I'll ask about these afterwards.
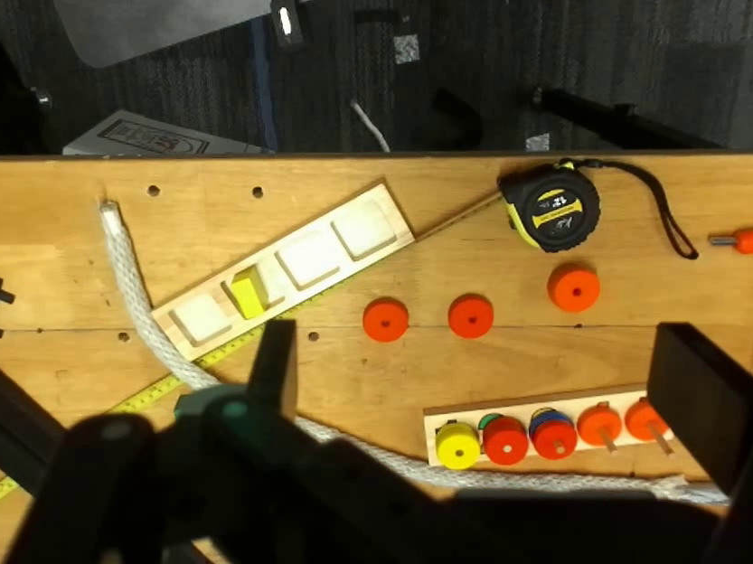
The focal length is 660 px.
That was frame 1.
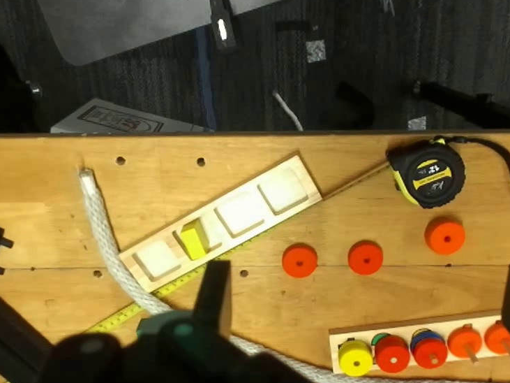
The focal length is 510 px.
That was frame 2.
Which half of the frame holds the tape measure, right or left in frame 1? right
